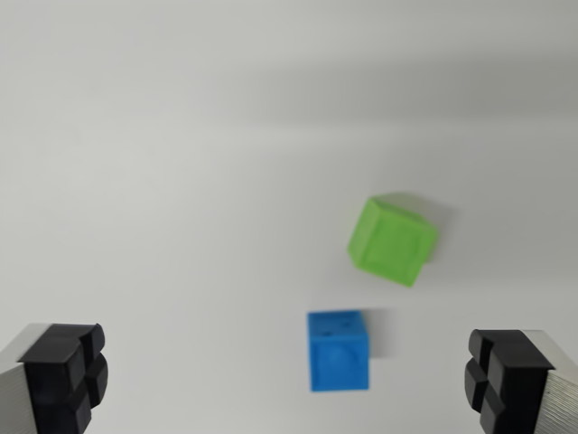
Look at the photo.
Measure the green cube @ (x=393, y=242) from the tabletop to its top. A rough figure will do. approximately 50 millimeters
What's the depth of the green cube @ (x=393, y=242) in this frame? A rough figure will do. approximately 394 millimeters
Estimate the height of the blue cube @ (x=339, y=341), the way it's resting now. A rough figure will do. approximately 49 millimeters
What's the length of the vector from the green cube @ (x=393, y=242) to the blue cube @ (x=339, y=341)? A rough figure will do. approximately 102 millimeters
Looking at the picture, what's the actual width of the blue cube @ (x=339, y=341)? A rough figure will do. approximately 53 millimeters
